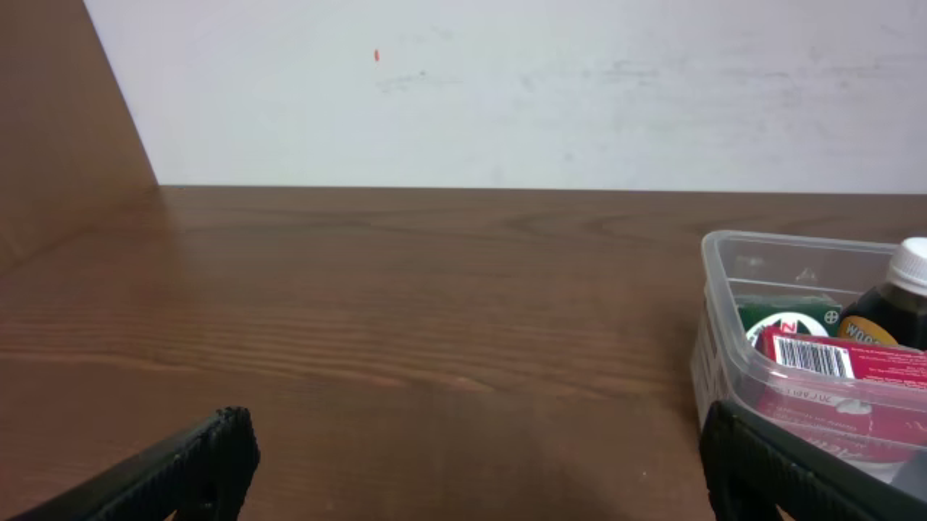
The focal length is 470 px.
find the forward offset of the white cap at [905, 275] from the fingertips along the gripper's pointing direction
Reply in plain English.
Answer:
Along the gripper's pointing direction, the white cap at [905, 275] lies ahead of the fingertips by 6 in.
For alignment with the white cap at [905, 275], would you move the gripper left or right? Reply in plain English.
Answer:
With the gripper as reference, the white cap at [905, 275] sits to the right.
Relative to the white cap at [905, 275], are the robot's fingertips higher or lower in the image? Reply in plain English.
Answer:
The robot's fingertips are lower in the image.
